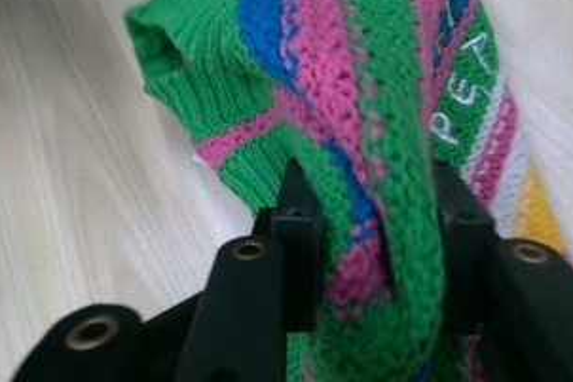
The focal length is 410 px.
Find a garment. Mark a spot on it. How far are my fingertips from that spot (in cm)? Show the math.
Where the fingertips would meet: pixel (356, 177), depth ~ 11.2 cm
Garment: pixel (312, 33), depth ~ 8.4 cm
Ahead = object depth - fingertip depth = 8.4 - 11.2 = -2.8 cm
Right of the fingertips ~ -1.1 cm
Down from the fingertips ~ -3.1 cm
Straight-line distance = sqrt(ahead**2 + right**2 + down**2) = sqrt((-2.8)**2 + (-1.1)**2 + (-3.1)**2) = 4.3 cm
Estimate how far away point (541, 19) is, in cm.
14.3
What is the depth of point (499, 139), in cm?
10.8
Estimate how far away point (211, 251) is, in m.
0.14
